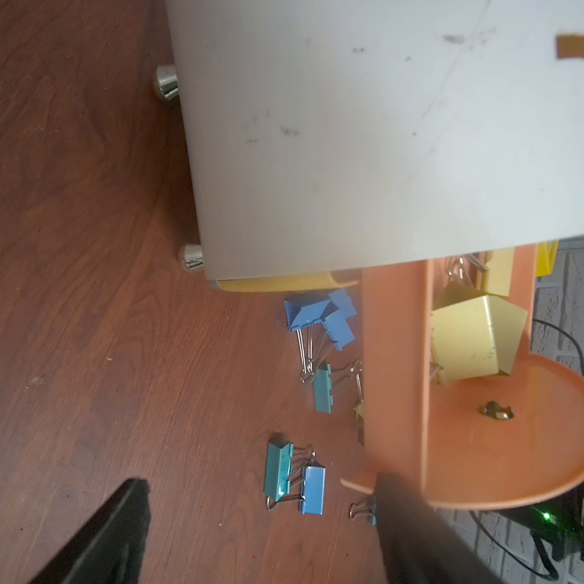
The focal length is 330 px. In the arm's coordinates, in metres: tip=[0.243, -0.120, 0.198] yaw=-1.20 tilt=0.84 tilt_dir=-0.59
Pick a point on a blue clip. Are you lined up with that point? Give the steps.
Blue clip: at (316, 473)
Going straight down, the gripper lands at: (90, 368)
Gap right in the image ≈ 0.236 m
Gap up in the image ≈ -0.153 m
Image right, in the arm's axes = (cos(yaw), sin(yaw)) = (cos(-1.20), sin(-1.20)) = (0.362, -0.932)
Image up, in the arm's axes = (-sin(yaw), cos(yaw)) = (0.932, 0.362)
Move = gap right × image right + gap up × image up = 0.236 × (0.362, -0.932) + (-0.153) × (0.932, 0.362) = (-0.057, -0.275) m
Target = tip + move = (0.243, -0.120) + (-0.057, -0.275) = (0.186, -0.395) m
Length of the move = √((-0.057)² + (-0.275)²) = 0.281 m
Lined up (within 0.02 m)? 0.281 ≥ 0.02, so no
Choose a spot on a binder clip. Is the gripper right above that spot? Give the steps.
Binder clip: at (286, 459)
Going straight down, the gripper lands at: (90, 368)
Gap right in the image ≈ 0.187 m
Gap up in the image ≈ -0.120 m
Image right, in the arm's axes = (cos(yaw), sin(yaw)) = (cos(-1.20), sin(-1.20)) = (0.362, -0.932)
Image up, in the arm's axes = (-sin(yaw), cos(yaw)) = (0.932, 0.362)
Move = gap right × image right + gap up × image up = 0.187 × (0.362, -0.932) + (-0.120) × (0.932, 0.362) = (-0.044, -0.218) m
Target = tip + move = (0.243, -0.120) + (-0.044, -0.218) = (0.199, -0.338) m
Length of the move = √((-0.044)² + (-0.218)²) = 0.222 m
Lined up (within 0.02 m)? 0.222 ≥ 0.02, so no
